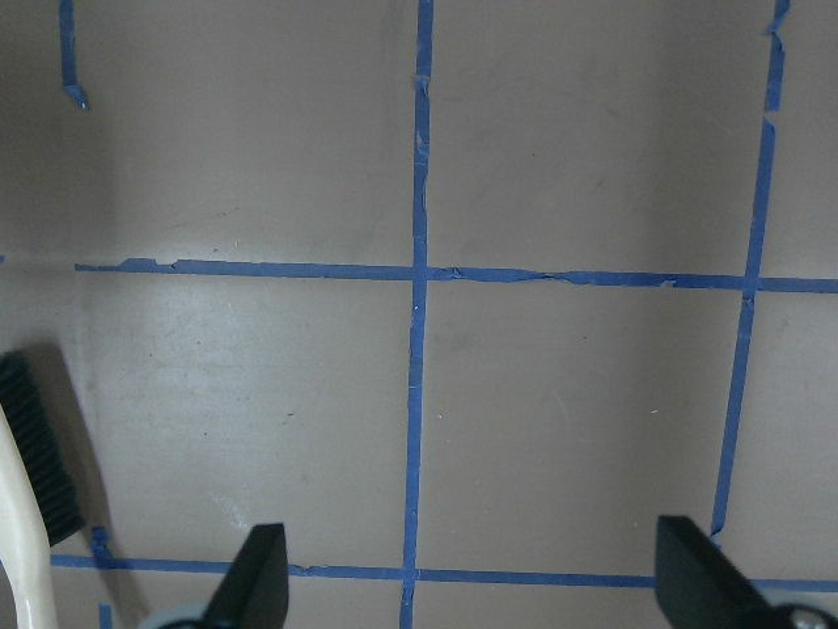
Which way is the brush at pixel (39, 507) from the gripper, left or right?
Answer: Aligning the TCP with the brush at pixel (39, 507) requires a shift to the left.
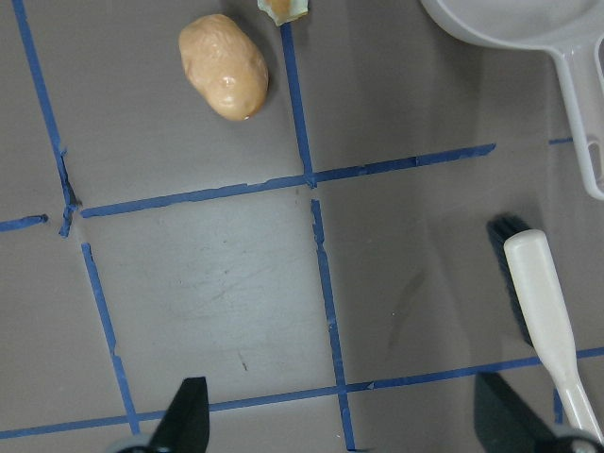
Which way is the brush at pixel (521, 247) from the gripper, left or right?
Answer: Aligning the TCP with the brush at pixel (521, 247) requires a shift to the right.
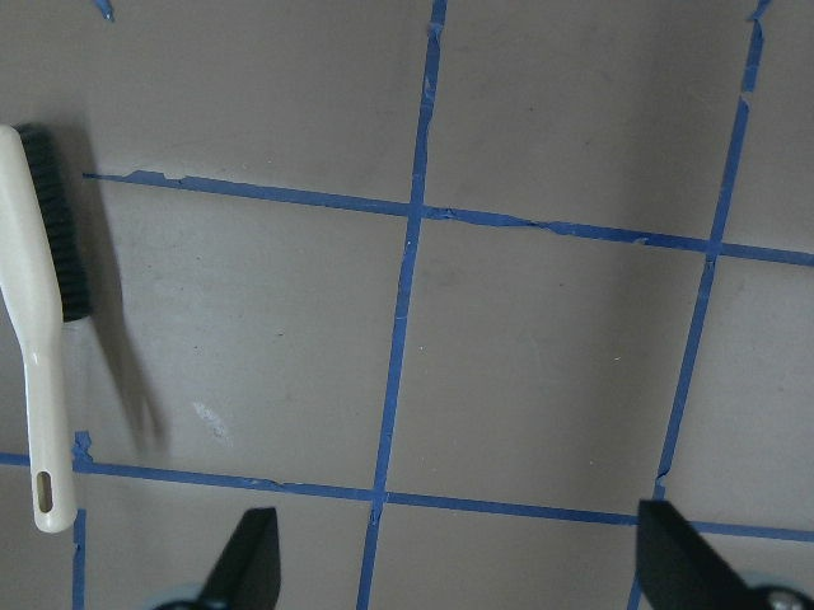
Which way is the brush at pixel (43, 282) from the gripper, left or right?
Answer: Aligning the TCP with the brush at pixel (43, 282) requires a shift to the left.
